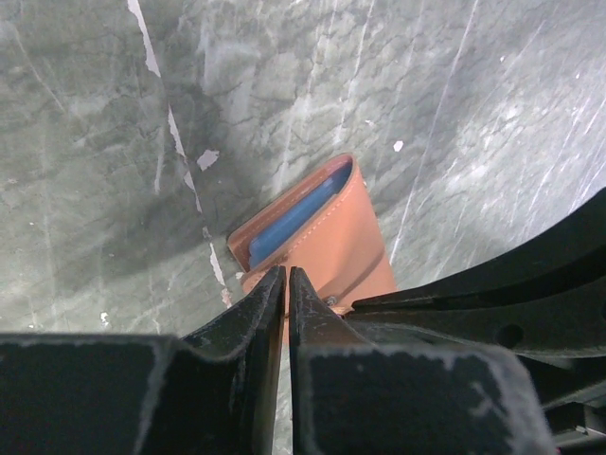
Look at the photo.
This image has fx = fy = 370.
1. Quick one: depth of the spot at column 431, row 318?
approximately 14.7 cm
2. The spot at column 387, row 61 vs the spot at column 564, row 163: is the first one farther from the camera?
no
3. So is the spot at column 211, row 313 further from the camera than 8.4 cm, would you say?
yes
